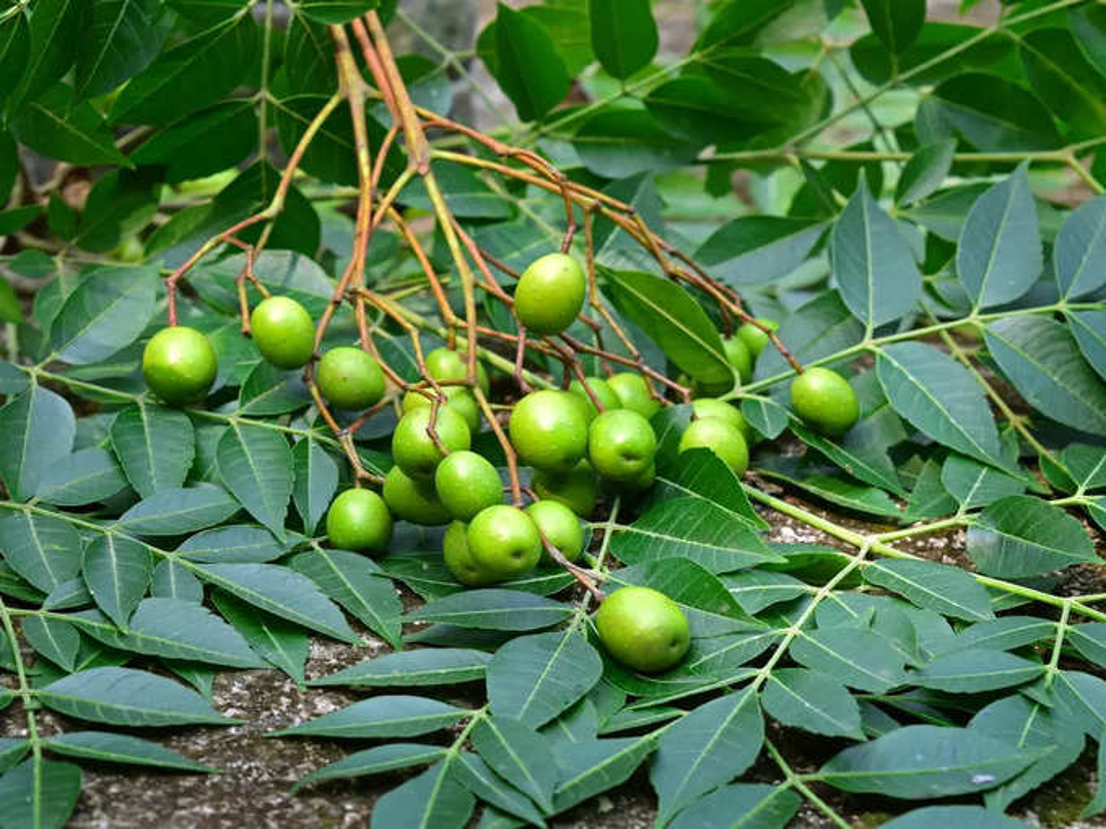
1. Tell me the distance from the viewpoint to the cluster of green fruit at (534, 429). In centimeters, please.
40.5 cm
2. the camera and the green neem fruit at (643, 629) less than 27 cm apart? Reply YES or NO.
NO
3. Give an estimate of the distance between the green neem fruit at (643, 629) and the pointed leaflet at (926, 763). In centimeters, please.
5.8 cm
4. quick check: the point at (30, 516) or the pointed leaflet at (926, 763) closer to cam?
the pointed leaflet at (926, 763)
5. Is it the point at (163, 701) or the point at (314, 145) that's closer to the camera?
the point at (163, 701)
6. What's the distance from my viewpoint to the point at (662, 108)? In centimeters, please.
54.0 cm
7. What is the Euclidean distance between the cluster of green fruit at (534, 429) and the point at (30, 516)? In centimeters, please.
10.9 cm
8. Tell me the distance between the point at (314, 145) and the point at (163, 701). In centimeters, please.
18.1 cm
